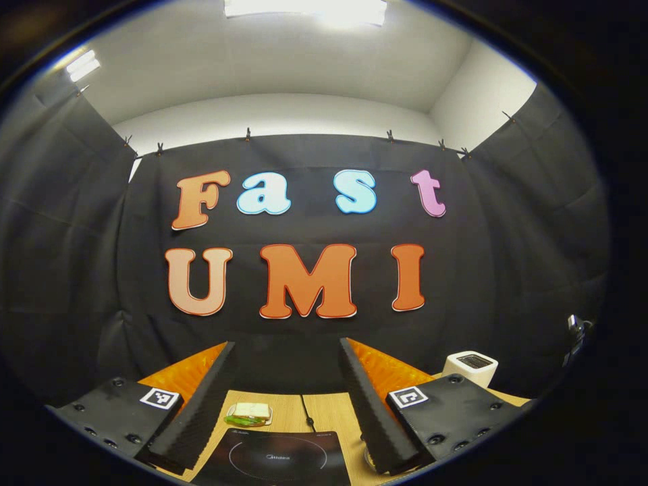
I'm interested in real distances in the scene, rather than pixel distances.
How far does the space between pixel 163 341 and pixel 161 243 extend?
1.555 feet

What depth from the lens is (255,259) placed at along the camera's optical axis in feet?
2.339

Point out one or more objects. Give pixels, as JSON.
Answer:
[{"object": "sandwich", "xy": [250, 411]}]

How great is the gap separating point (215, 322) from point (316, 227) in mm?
539

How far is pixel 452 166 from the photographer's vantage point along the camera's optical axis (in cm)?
97.7

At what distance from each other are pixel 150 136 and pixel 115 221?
6.298ft

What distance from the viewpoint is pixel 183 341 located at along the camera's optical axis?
0.604m

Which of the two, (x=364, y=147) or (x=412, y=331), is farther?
(x=364, y=147)

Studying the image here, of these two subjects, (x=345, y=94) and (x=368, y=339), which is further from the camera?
(x=345, y=94)

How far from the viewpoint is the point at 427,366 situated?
0.632m

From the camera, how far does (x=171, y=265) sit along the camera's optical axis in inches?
26.25

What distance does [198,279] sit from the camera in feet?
2.195

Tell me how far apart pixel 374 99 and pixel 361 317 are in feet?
9.372

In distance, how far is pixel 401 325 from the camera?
2.250 ft

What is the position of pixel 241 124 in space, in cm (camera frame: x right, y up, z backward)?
(-77.4, 140.0, -176.3)

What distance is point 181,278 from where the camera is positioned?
661mm

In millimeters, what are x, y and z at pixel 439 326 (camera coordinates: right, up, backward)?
(470, -357, -687)
